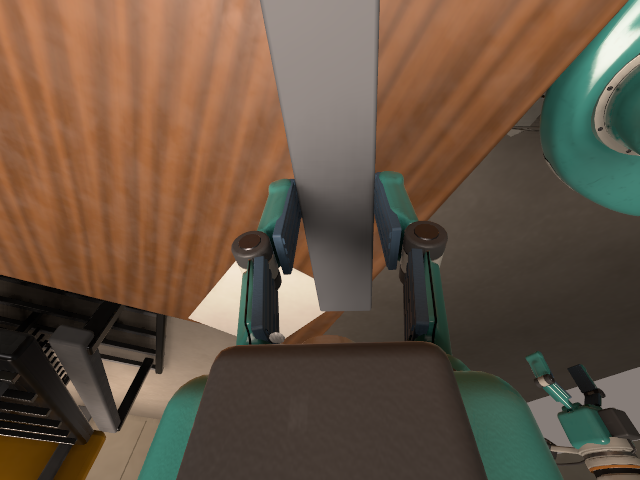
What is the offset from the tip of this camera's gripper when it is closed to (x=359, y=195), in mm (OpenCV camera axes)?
(12, -9, 5)

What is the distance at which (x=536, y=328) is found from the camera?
92.15 inches

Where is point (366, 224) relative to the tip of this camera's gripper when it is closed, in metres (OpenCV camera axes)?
(0.018, 0.005, 0.018)

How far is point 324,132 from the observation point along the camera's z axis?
4.72 inches

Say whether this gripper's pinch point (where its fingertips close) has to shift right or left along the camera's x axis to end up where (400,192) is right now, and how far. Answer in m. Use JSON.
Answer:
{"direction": "right", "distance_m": 0.027}

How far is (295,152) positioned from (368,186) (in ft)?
0.129

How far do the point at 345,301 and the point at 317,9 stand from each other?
0.548 ft

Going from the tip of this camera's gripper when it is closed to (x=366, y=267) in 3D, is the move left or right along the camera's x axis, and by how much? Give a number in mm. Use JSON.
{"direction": "right", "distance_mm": 22}

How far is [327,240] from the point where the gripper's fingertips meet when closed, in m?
0.031

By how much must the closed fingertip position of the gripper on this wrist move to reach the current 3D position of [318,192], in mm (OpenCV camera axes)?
(-9, -10, 5)

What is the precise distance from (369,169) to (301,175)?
3.3cm

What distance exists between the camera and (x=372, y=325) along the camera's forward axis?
2.449 meters

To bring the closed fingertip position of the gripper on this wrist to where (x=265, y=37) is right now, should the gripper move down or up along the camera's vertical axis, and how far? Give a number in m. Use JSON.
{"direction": "up", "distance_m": 0.255}

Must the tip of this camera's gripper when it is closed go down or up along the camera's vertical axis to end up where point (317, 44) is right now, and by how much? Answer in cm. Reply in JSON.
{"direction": "up", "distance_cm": 5.6}

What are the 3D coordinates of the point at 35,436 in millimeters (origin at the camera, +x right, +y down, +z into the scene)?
(-2320, 1602, 2243)

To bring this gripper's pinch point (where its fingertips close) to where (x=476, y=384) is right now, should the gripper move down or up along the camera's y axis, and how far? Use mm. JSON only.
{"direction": "down", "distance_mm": 41}

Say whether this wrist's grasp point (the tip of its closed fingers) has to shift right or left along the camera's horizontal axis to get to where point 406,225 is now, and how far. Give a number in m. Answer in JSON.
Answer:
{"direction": "right", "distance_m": 0.026}

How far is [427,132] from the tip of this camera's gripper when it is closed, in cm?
37.9

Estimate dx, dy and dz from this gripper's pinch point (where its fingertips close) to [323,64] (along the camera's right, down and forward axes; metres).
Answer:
(-0.007, -0.051, -0.033)

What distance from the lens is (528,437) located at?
0.144ft
